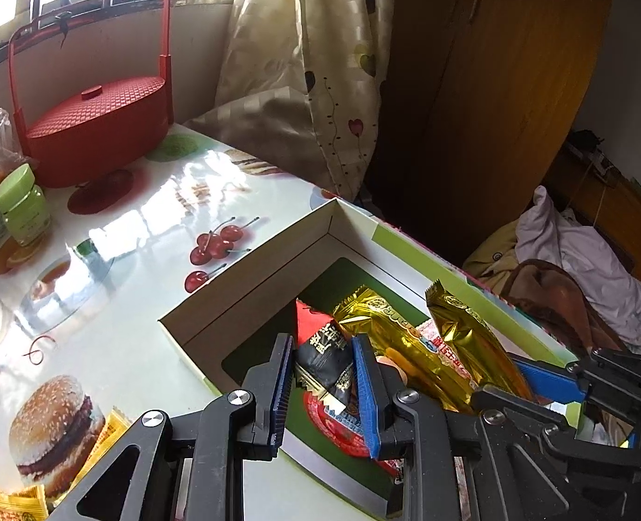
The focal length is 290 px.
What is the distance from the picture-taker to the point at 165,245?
19.6 cm

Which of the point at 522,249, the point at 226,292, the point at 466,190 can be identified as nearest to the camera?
the point at 226,292

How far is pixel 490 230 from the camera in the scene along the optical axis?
82.1 cm

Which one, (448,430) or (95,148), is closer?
(448,430)

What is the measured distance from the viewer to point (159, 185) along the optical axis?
0.797 feet

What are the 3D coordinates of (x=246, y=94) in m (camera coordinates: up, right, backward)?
(0.362, -0.159, -0.533)

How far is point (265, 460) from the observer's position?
0.215 ft

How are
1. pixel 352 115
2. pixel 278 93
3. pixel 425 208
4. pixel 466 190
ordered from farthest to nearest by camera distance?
pixel 425 208, pixel 466 190, pixel 352 115, pixel 278 93

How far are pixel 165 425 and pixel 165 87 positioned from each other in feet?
1.285

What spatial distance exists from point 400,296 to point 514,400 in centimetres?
11.2

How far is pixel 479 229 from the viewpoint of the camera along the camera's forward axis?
0.843 meters

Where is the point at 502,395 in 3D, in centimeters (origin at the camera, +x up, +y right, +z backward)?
(-6.2, 8.6, -10.4)

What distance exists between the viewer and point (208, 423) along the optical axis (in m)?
0.064

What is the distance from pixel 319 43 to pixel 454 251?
0.791m

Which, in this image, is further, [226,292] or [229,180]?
[229,180]

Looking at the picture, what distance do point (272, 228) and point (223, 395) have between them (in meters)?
0.162

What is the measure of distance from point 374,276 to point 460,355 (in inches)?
3.68

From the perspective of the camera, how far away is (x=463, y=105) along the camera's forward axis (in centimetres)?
64.8

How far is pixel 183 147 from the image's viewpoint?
0.977 feet

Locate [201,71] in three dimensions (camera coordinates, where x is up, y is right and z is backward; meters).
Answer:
(0.416, -0.258, -0.485)

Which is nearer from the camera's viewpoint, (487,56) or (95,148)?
(95,148)

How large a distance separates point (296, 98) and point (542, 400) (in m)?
0.583

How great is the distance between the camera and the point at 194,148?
0.299m
